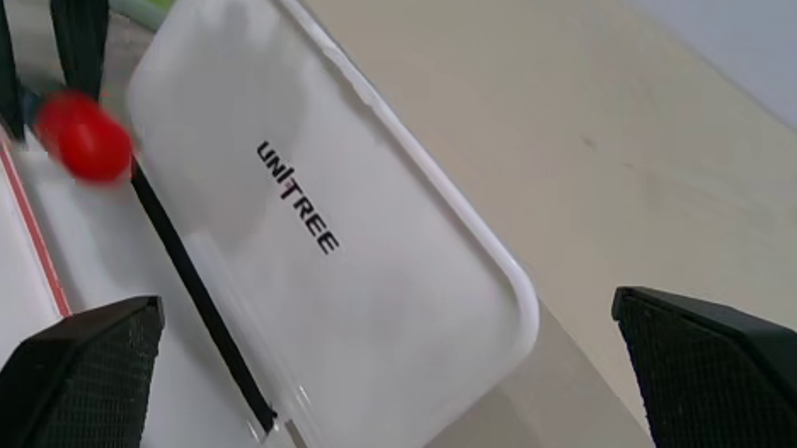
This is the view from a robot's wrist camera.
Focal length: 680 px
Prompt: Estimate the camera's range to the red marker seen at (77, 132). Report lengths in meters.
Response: About 0.208 meters from the camera.

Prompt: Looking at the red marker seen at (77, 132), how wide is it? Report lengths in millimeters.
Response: My estimate is 21 millimeters.

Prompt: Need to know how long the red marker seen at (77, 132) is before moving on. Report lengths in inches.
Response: Looks like 1.4 inches.

